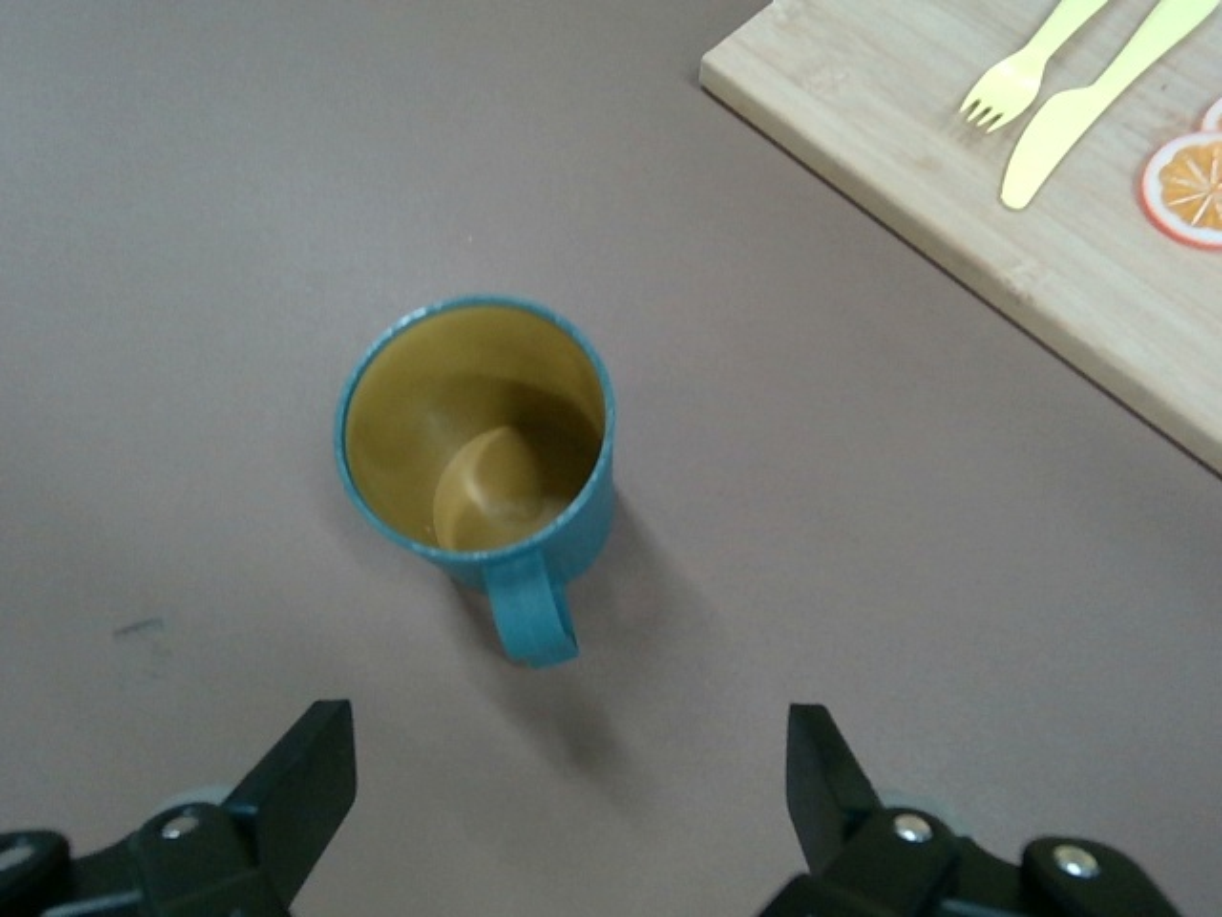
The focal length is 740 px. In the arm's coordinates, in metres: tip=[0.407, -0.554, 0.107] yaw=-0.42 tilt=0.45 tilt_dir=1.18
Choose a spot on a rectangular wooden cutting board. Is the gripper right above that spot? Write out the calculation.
Rectangular wooden cutting board: pixel (854, 85)
Where the gripper would land: (596, 745)
Gap right in the picture ≈ 0.128 m
Gap up in the picture ≈ 0.296 m
Picture right, in the arm's axes = (cos(yaw), sin(yaw)) = (cos(-0.42), sin(-0.42)) = (0.913, -0.408)
Picture up, in the arm's axes = (-sin(yaw), cos(yaw)) = (0.408, 0.913)
Move = gap right · picture right + gap up · picture up = 0.128 · (0.913, -0.408) + 0.296 · (0.408, 0.913) = (0.238, 0.218) m
Goal = tip + move = (0.407, -0.554) + (0.238, 0.218) = (0.645, -0.336) m
Length of the move = √(0.238² + 0.218²) = 0.323 m
Lined up (within 0.02 m)? 0.323 ≥ 0.02, so no
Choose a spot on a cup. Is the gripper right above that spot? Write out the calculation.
Cup: pixel (478, 411)
Where the gripper would land: (596, 745)
Gap right in the picture ≈ -0.045 m
Gap up in the picture ≈ 0.126 m
Picture right, in the arm's axes = (cos(yaw), sin(yaw)) = (cos(-0.42), sin(-0.42)) = (0.913, -0.408)
Picture up, in the arm's axes = (-sin(yaw), cos(yaw)) = (0.408, 0.913)
Move = gap right · picture right + gap up · picture up = -0.045 · (0.913, -0.408) + 0.126 · (0.408, 0.913) = (0.010, 0.133) m
Goal = tip + move = (0.407, -0.554) + (0.010, 0.133) = (0.417, -0.421) m
Length of the move = √(0.010² + 0.133²) = 0.133 m
Lined up (within 0.02 m)? 0.133 ≥ 0.02, so no
